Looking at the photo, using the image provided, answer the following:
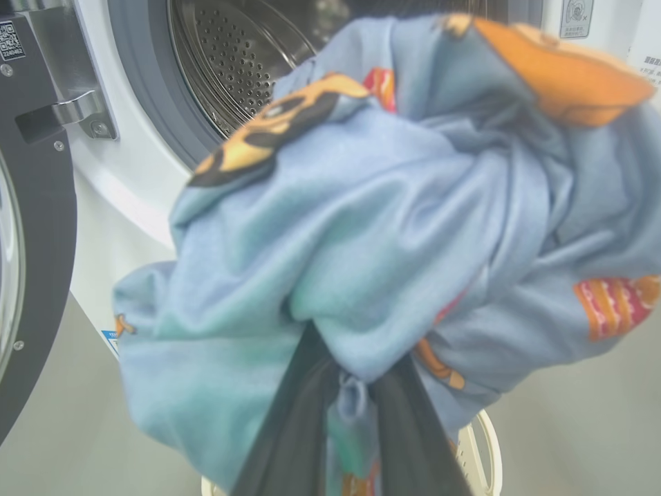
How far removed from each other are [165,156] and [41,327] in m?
0.169

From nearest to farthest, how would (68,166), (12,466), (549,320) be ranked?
(549,320), (68,166), (12,466)

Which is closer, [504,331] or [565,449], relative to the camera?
[504,331]

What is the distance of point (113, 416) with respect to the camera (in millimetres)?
489

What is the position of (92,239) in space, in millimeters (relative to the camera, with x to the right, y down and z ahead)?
(-238, -8, 358)

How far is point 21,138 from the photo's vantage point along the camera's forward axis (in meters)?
0.233

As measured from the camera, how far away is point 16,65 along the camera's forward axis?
0.224 metres

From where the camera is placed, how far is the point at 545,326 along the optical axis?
78 mm

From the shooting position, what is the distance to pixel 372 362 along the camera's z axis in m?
0.071

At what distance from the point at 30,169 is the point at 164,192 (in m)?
0.113

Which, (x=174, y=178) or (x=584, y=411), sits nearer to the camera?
(x=174, y=178)

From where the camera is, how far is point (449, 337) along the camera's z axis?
0.085 meters

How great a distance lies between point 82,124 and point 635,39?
449 millimetres

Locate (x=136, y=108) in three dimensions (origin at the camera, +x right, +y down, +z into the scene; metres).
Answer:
(-0.161, -0.116, 0.299)

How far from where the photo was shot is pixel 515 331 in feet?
0.267

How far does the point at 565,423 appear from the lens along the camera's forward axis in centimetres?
49.6

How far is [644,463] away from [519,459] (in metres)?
0.206

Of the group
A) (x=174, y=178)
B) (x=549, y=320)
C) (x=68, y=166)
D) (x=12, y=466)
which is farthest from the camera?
(x=12, y=466)

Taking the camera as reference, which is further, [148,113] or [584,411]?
[584,411]

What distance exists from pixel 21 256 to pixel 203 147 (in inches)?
6.24

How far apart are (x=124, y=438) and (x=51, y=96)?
433mm

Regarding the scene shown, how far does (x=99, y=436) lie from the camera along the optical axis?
0.468 metres

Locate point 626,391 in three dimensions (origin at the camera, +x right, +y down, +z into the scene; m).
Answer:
(0.529, 0.258, 0.539)
